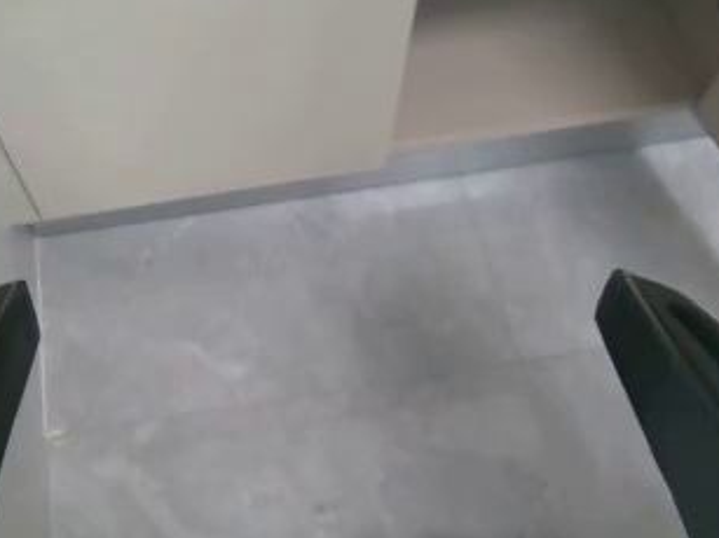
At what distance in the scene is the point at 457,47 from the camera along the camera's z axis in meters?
0.901

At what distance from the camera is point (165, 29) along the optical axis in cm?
61.0

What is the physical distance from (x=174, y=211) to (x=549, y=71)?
44.3 centimetres

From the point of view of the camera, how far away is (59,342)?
32.38 inches

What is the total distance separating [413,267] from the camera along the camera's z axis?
917 mm

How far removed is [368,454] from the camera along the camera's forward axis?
2.651 ft

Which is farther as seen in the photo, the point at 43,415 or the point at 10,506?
the point at 43,415

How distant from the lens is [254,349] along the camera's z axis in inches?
33.47

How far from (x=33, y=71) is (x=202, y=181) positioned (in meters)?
0.224

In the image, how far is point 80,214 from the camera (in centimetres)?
78.7

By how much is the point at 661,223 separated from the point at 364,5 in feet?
1.644

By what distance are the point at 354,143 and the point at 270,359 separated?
0.246 meters

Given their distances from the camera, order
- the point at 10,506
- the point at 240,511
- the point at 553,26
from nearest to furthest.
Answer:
1. the point at 10,506
2. the point at 240,511
3. the point at 553,26

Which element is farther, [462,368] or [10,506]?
[462,368]

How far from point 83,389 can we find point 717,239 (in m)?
0.744

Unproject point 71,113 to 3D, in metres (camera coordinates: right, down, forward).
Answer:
(-0.249, -0.134, 0.659)

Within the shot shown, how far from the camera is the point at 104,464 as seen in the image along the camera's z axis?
30.32 inches

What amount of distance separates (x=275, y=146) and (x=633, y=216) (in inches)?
17.92

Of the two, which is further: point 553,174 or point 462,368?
point 553,174

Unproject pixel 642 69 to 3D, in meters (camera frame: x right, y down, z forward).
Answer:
(0.301, -0.214, 0.907)

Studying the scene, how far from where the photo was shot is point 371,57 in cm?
70.2

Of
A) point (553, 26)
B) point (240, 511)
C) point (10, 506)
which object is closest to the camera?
point (10, 506)

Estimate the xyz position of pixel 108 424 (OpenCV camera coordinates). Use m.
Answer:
(-0.266, 0.164, 0.790)
